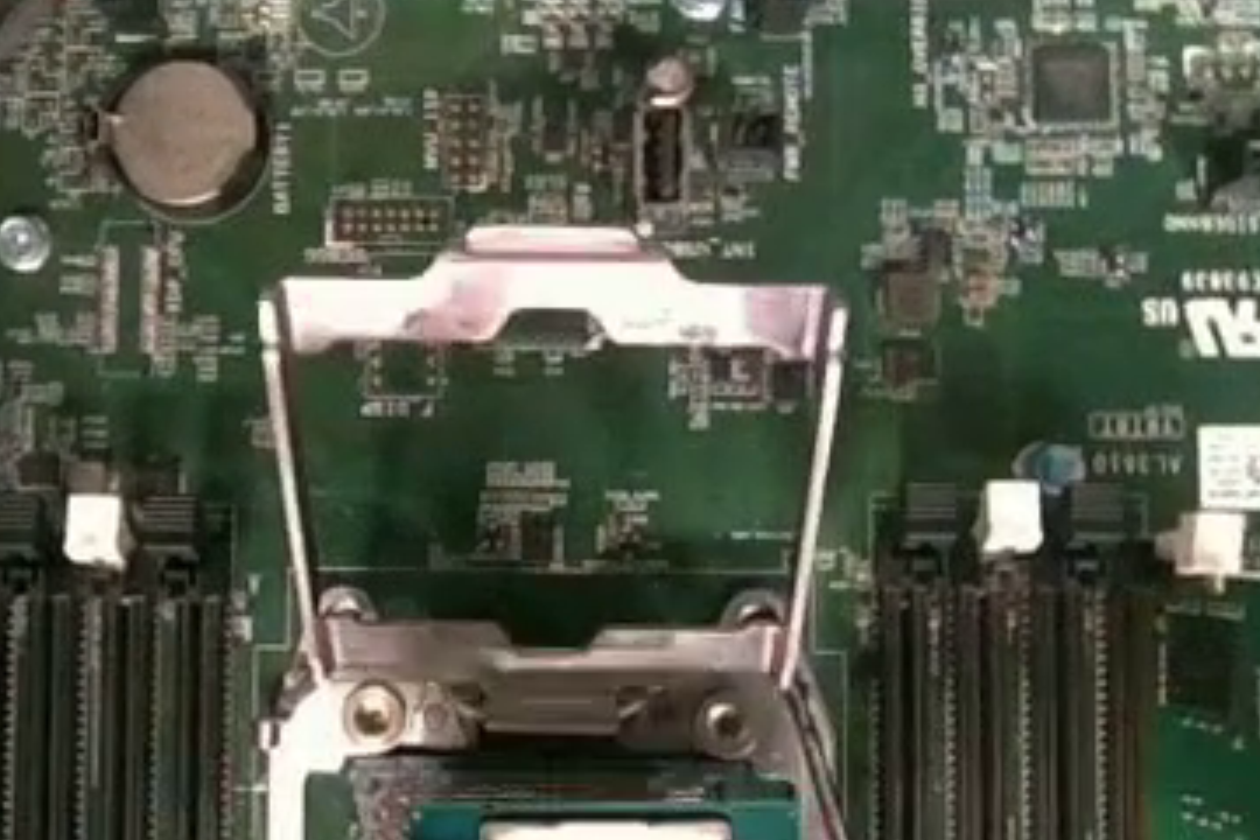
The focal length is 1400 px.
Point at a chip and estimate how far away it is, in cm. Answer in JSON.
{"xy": [1076, 85], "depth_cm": 19.1}
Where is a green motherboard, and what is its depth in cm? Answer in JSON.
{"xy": [1230, 785], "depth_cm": 16.3}
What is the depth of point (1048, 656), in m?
0.183
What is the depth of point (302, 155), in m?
0.194
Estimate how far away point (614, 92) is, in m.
0.193
